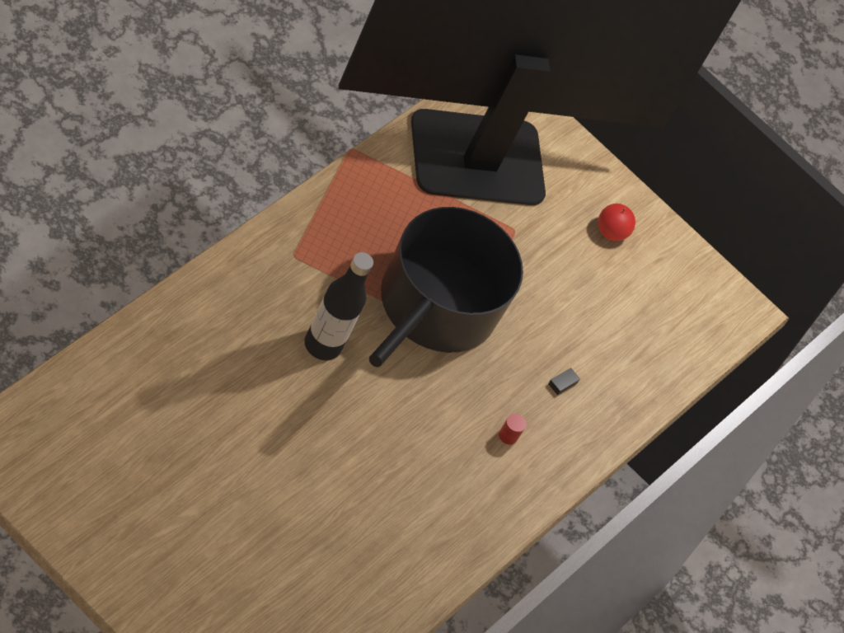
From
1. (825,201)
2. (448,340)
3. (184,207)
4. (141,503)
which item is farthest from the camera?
(184,207)

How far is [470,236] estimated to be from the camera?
4.162 meters

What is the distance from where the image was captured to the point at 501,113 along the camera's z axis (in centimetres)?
418.1

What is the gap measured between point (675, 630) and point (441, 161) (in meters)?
1.142

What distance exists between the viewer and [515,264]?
13.477 ft

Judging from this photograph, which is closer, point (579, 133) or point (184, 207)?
point (579, 133)

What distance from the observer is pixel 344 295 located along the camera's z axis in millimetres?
3901

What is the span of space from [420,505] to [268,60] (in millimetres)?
1694

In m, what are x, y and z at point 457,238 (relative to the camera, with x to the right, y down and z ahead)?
(0.057, -0.123, 4.173)

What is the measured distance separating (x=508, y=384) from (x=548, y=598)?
23.62 inches

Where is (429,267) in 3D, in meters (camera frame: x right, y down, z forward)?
(0.012, -0.078, 4.175)

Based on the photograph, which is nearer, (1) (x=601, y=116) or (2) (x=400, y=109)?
(1) (x=601, y=116)

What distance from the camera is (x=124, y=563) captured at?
12.264ft

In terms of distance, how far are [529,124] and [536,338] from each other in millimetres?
420

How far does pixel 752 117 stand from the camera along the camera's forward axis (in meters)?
4.399

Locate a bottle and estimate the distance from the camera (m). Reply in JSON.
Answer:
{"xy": [339, 311], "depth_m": 3.918}

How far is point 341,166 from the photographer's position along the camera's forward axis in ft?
13.911

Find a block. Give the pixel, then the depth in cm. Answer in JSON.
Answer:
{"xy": [564, 381], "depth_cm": 412.0}

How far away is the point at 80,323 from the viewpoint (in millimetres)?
4915
